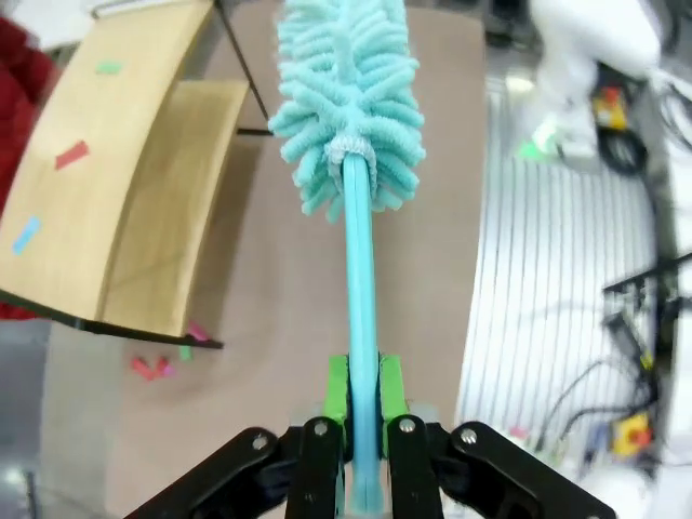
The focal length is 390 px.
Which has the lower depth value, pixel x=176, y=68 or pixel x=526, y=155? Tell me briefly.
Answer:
Pixel x=176, y=68 is closer to the camera.
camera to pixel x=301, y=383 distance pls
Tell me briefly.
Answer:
It's about 60.5 cm away.
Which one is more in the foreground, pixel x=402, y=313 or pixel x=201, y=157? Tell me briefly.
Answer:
Pixel x=201, y=157 is in front.
